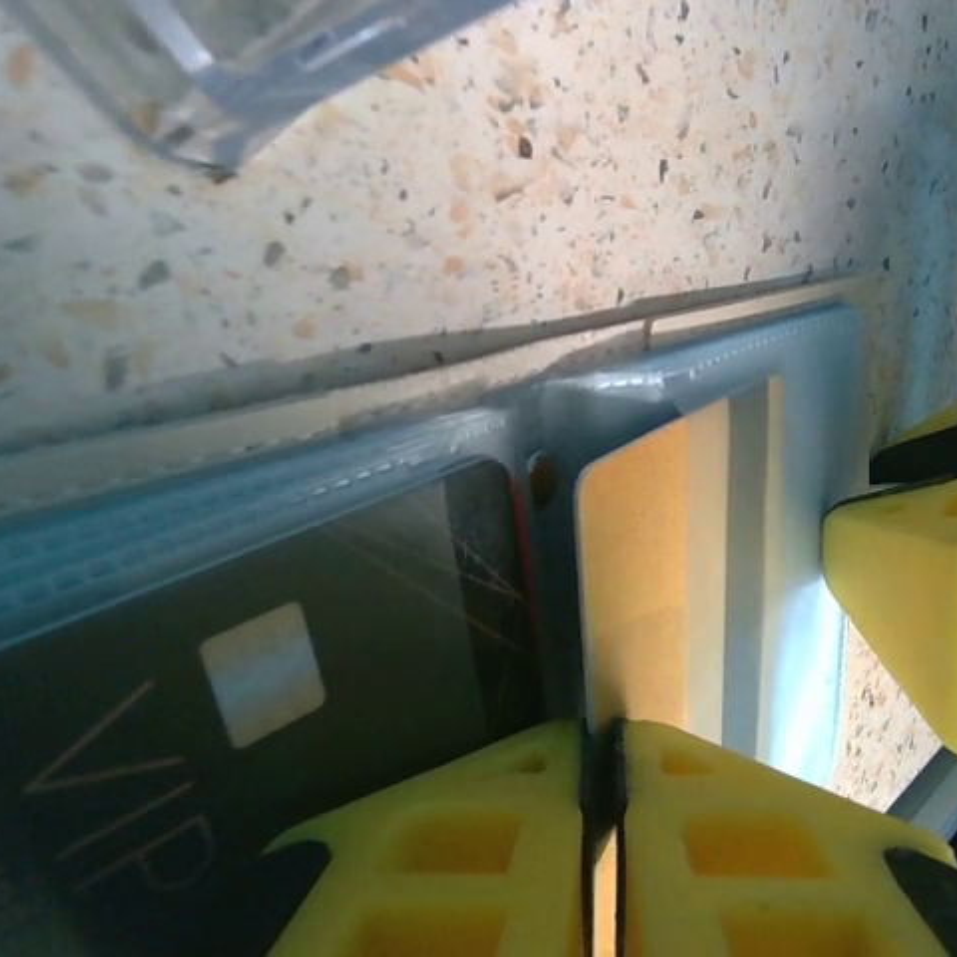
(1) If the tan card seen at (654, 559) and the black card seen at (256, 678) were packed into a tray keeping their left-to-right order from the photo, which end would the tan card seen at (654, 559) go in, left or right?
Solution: Right
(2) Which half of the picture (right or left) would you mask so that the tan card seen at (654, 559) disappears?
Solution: Right
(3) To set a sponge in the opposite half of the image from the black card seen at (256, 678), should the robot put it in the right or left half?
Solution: Right
